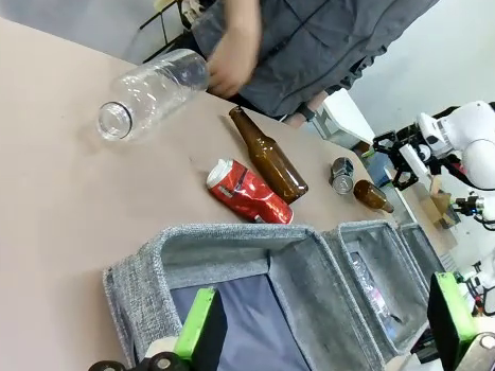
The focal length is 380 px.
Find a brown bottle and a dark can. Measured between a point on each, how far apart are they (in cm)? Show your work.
Brown bottle: pixel (276, 169), depth ≈ 62.3 cm
Dark can: pixel (341, 180), depth ≈ 92.6 cm
Difference across the image ≈ 15.8 cm
Depth difference = 92.6 − 62.3 = 30.3 cm
Total distance = √(difference across the image² + depth difference²) = √(15.8² + 30.3²) = 34.2 cm
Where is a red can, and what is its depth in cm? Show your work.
Location: (233, 182)
Edge pixels: (239, 213), (262, 180)
Apparent size = √((262 − 239)² + (213 − 180)²) = 40 px
Actual size ≈ 5.6 cm
Distance = focal length × actual size ÷ apparent size = 380 × 5.6 ÷ 40 = 53.2 cm
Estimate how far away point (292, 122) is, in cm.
96.2
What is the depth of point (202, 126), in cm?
58.8
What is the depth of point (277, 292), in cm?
49.1
